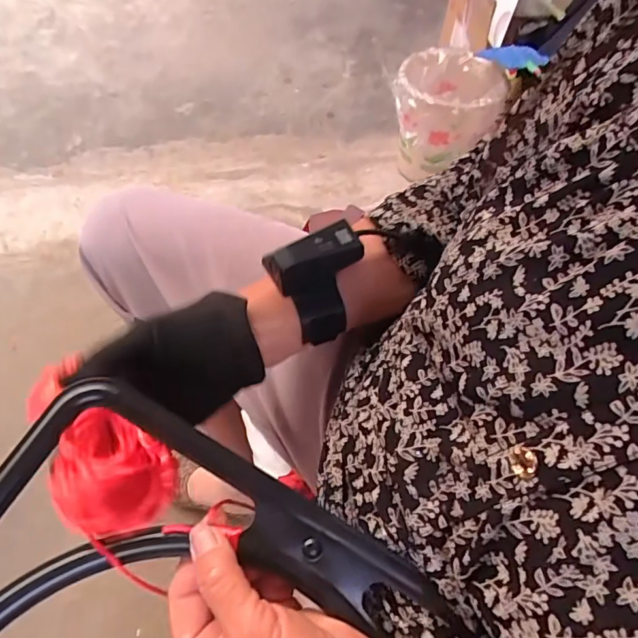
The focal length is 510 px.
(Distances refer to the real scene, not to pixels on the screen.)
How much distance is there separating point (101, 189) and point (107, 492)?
1.03 m

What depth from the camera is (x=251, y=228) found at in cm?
50.4

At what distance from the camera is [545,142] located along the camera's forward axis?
0.29m

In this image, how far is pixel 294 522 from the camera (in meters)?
0.28

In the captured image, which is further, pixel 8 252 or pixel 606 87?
pixel 8 252

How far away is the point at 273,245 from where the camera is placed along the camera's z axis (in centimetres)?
49.6

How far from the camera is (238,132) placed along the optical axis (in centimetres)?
118.3

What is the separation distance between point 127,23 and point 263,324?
1.31 metres

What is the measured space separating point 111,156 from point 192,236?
829 millimetres

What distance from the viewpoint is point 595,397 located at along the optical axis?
189 mm

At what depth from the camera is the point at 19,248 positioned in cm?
103.6

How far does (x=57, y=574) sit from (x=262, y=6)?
4.554ft

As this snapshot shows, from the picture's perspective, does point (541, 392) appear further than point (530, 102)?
No

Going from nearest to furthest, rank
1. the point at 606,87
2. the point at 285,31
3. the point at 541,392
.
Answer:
the point at 541,392 → the point at 606,87 → the point at 285,31

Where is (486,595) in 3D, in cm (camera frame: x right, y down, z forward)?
(7.3, 12.0, 22.1)

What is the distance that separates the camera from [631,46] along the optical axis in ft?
0.73

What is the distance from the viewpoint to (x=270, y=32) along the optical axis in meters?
1.28

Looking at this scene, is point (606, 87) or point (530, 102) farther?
point (530, 102)

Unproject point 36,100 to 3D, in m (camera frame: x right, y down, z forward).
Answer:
(-0.704, -0.546, 1.265)

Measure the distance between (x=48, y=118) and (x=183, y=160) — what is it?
38.2 cm

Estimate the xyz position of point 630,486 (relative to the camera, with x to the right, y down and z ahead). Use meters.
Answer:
(0.106, 0.057, 0.172)

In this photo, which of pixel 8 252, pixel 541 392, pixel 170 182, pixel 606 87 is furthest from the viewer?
pixel 170 182

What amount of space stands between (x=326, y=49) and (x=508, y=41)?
0.45m
